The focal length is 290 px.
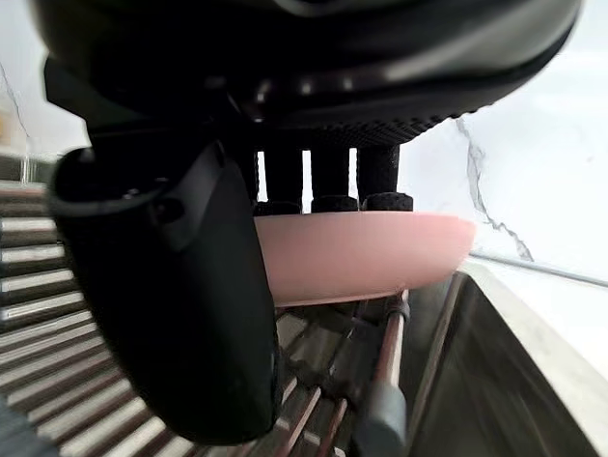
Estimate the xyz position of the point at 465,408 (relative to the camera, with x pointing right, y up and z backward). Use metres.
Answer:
(0.052, -0.058, -0.091)

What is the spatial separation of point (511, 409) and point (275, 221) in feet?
0.253

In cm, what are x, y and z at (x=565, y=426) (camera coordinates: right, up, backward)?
(6.9, -5.2, -7.3)

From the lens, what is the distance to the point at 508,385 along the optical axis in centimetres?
7.7

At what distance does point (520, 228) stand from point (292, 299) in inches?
14.42

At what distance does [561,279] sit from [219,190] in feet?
1.371

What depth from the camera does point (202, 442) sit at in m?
0.071

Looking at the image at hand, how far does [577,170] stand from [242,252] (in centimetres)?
41.6

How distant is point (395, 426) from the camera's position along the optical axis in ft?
0.194

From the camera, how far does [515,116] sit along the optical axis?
1.110 ft

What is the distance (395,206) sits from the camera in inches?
4.96

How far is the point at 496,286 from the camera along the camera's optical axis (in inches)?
6.44

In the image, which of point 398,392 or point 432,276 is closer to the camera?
point 398,392

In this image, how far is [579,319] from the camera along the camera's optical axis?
0.288 m

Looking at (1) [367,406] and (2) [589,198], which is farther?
(2) [589,198]

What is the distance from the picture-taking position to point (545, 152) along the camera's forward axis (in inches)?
12.95

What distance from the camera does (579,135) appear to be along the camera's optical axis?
31.7 centimetres

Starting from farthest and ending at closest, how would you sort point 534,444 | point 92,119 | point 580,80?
point 580,80 → point 534,444 → point 92,119

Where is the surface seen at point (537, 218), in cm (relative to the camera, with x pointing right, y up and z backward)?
(27.3, 1.1, -33.4)

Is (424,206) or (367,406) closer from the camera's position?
(367,406)

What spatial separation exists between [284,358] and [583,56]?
0.453 metres

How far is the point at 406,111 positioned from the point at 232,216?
44 millimetres

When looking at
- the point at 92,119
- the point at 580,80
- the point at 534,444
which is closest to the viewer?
the point at 92,119
